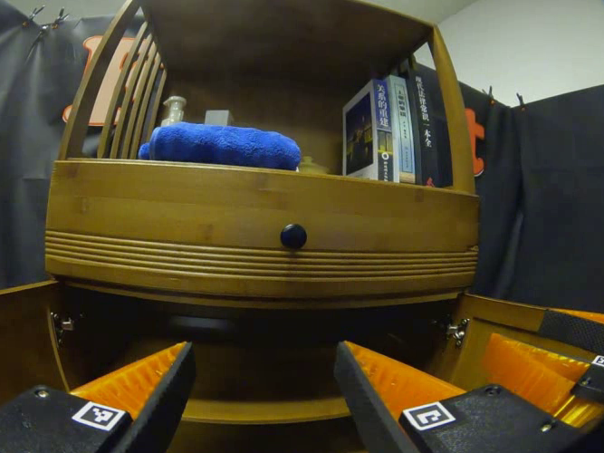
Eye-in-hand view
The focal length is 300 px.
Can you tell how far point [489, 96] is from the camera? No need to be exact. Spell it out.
Eighty-seven centimetres.
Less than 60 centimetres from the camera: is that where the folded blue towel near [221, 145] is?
Yep.
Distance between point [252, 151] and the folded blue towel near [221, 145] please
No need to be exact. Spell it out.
Three centimetres.
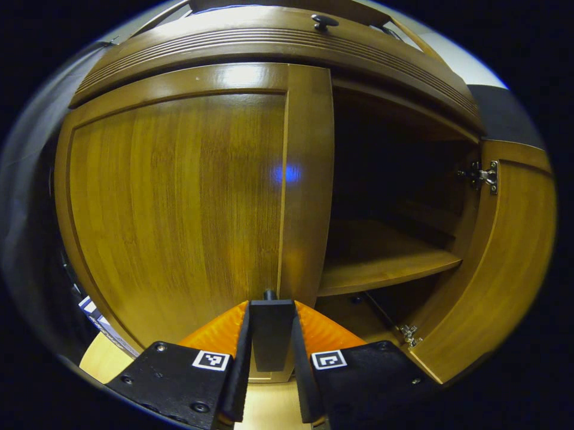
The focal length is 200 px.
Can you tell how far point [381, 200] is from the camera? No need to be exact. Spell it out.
Forty-two centimetres.
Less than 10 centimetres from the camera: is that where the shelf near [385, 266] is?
Nope.
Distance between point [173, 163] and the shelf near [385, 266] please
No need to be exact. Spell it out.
Twenty-five centimetres.
